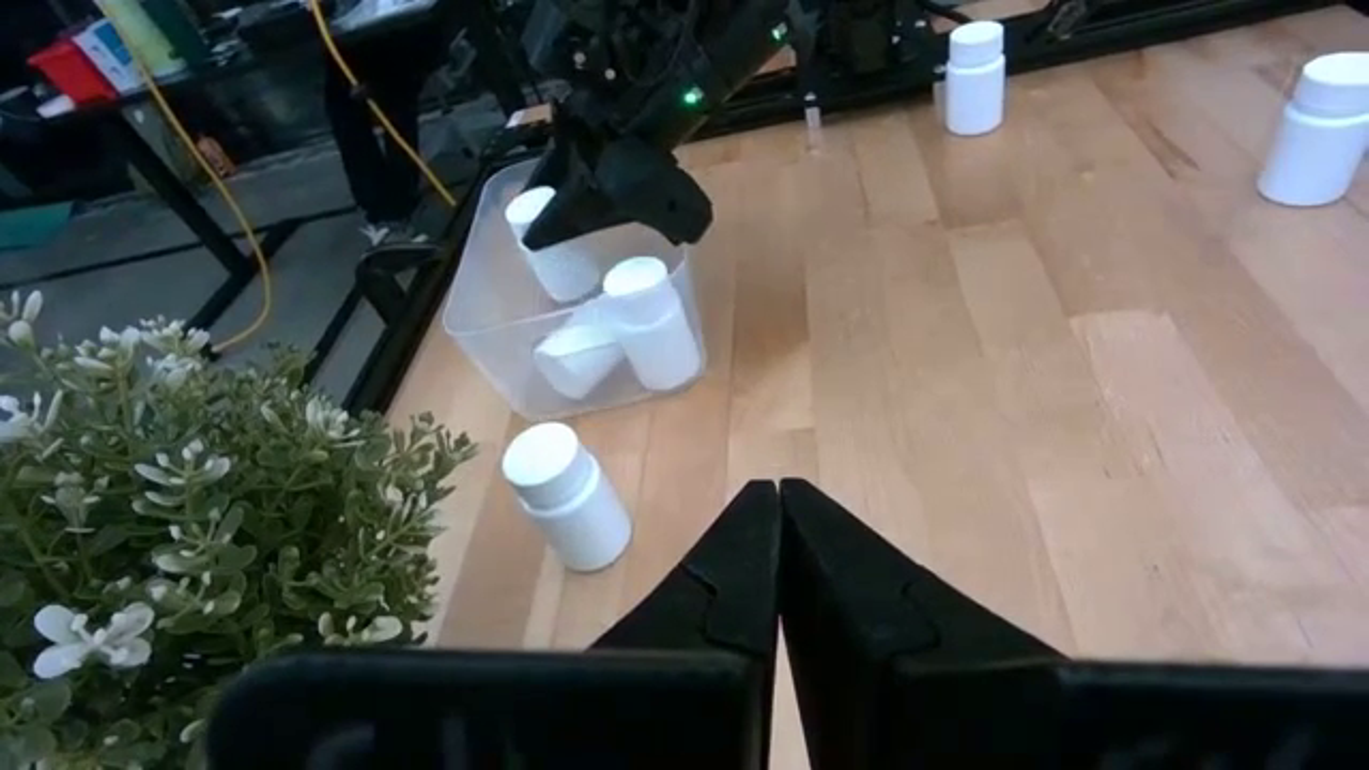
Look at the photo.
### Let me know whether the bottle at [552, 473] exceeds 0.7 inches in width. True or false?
true

